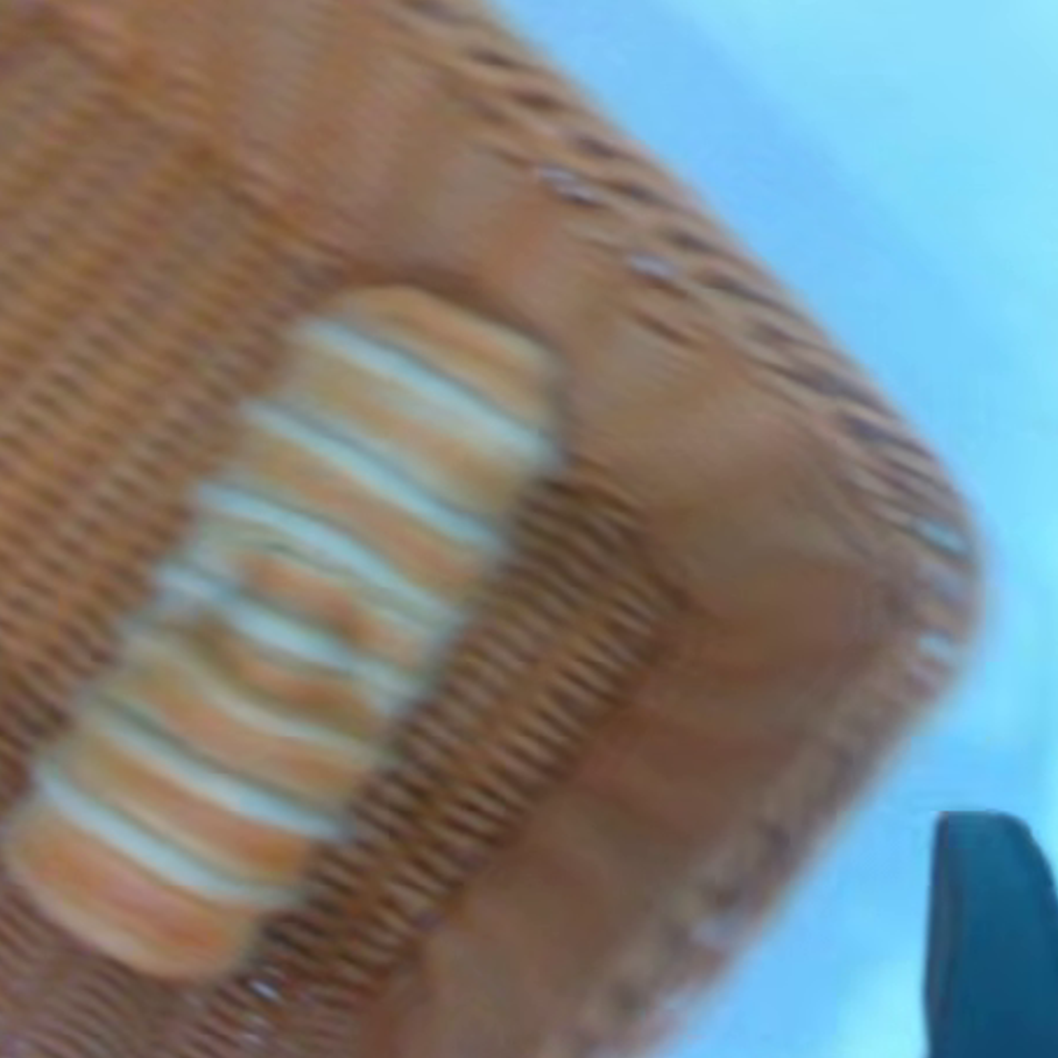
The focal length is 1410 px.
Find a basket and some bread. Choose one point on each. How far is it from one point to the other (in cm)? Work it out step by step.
Basket: at (737, 597), depth: about 32.0 cm
Bread: at (306, 609), depth: about 28.5 cm
Gap in the image plane: about 8.8 cm
Depth gap = 32.0 - 28.5 = 3.5 cm
Distance = sqrt(gap in the image plane^2 + depth gap^2) = sqrt(8.8^2 + 3.5^2) = 9.5 cm
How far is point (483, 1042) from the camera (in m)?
0.276
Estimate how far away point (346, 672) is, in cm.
28.9
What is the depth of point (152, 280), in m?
0.325
